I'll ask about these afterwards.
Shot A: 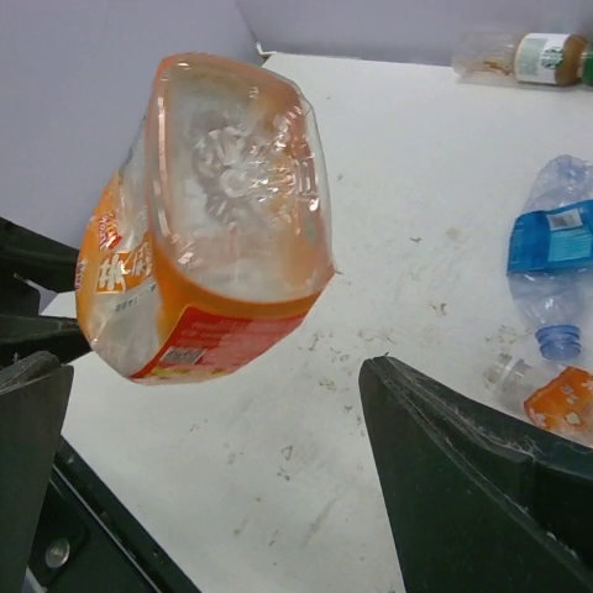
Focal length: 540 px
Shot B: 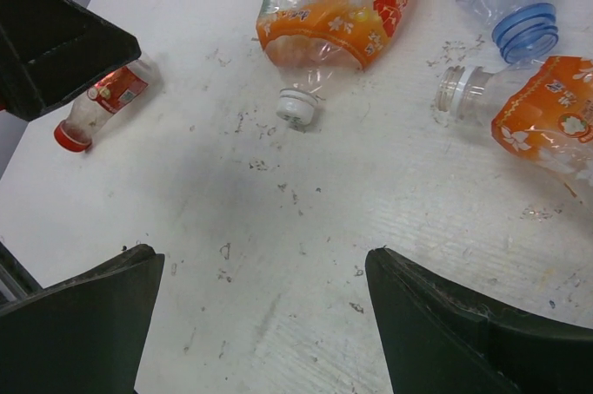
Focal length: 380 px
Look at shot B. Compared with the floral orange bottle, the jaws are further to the left in the image.
